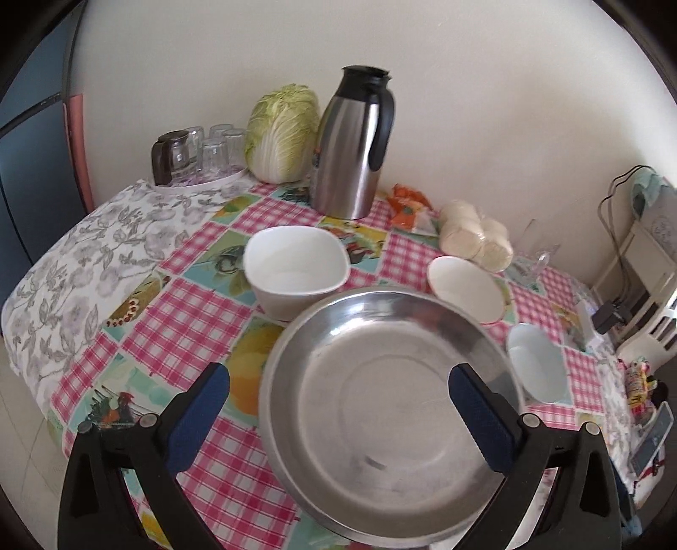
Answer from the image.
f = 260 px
What's the distance to the spot at pixel (458, 189) from the camera position?
Close to 53.5 cm.

What's the distance to the spot at pixel (358, 285) from the camera position?
Close to 34.1 cm.

What's the distance to the spot at pixel (454, 130) from the camera position?
Close to 44.7 cm.

What's the distance to the spot at pixel (301, 152) from the camera position?
Close to 44.2 cm.

What's the distance to the spot at pixel (330, 167) from the camera position?
Close to 39.5 cm.

What's the distance to the spot at pixel (240, 353) from the camera position?
Close to 24.6 cm.

